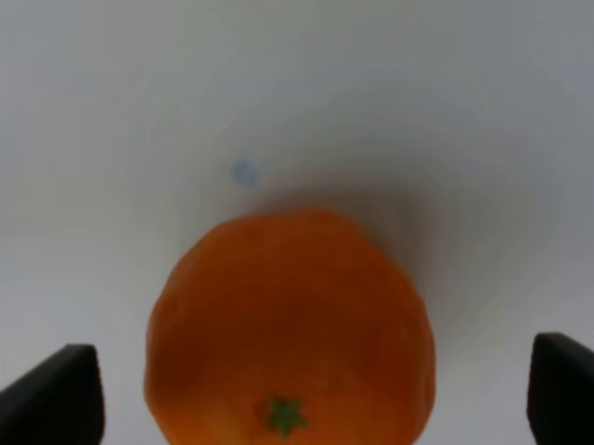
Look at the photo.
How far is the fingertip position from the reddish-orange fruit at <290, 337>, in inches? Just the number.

0.3

